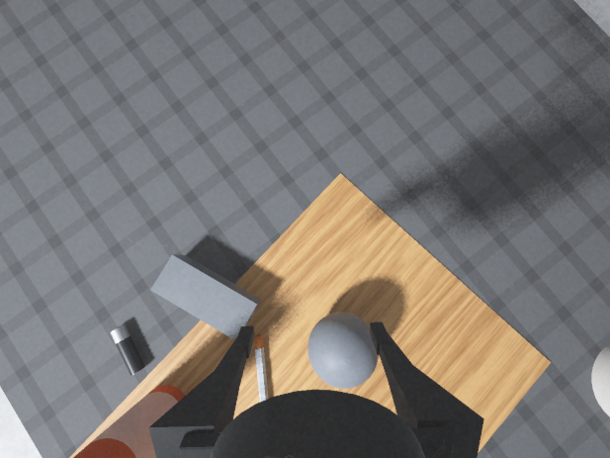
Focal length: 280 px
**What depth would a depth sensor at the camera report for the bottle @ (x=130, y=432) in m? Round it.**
0.22 meters.

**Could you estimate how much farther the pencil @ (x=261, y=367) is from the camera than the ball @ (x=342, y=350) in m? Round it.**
0.05 meters.

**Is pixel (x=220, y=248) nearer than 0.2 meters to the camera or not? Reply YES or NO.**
NO.

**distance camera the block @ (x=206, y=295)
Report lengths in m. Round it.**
0.27 meters.

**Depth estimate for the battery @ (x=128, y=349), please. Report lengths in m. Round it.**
0.29 meters.

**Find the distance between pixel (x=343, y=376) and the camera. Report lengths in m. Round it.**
0.23 meters.

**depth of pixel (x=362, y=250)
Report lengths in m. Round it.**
0.31 meters.

